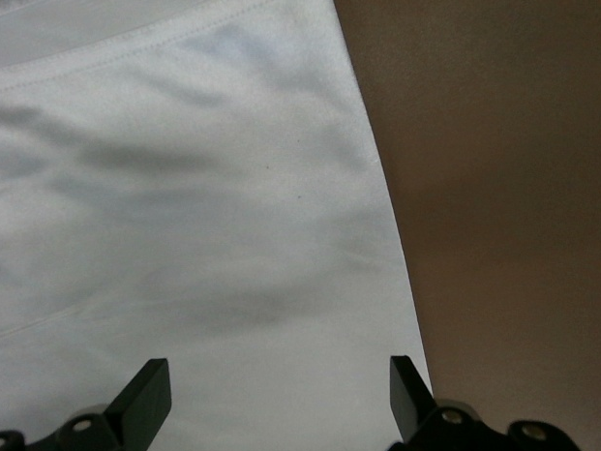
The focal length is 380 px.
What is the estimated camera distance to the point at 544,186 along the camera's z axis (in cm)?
22.3

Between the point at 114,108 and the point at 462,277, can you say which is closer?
the point at 114,108

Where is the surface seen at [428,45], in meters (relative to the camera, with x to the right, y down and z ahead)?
(0.068, -0.097, 0.198)

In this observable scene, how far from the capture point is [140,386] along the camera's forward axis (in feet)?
0.411

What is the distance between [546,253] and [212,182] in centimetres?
21.3

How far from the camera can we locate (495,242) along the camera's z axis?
233mm

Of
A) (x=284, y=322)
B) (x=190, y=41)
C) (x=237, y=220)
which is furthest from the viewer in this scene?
(x=284, y=322)

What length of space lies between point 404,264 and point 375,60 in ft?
0.396

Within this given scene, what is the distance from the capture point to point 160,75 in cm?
19.7

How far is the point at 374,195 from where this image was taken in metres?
0.219

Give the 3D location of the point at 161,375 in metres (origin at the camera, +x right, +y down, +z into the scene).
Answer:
(-0.053, 0.057, 0.141)

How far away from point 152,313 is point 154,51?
6.05 inches

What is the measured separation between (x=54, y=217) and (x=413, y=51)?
0.223 meters

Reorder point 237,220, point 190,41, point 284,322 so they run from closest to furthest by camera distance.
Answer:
point 190,41
point 237,220
point 284,322

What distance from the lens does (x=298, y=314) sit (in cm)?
24.2

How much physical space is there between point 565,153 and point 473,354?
143mm

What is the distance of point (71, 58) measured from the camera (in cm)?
19.3

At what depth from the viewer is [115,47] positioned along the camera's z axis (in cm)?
19.2

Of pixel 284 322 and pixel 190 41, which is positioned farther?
pixel 284 322

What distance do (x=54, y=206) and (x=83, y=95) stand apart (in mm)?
66

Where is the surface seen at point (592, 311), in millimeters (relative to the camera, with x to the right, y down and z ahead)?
(199, 58, 249)

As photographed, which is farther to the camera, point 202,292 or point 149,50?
point 202,292

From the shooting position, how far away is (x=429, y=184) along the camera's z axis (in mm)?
221
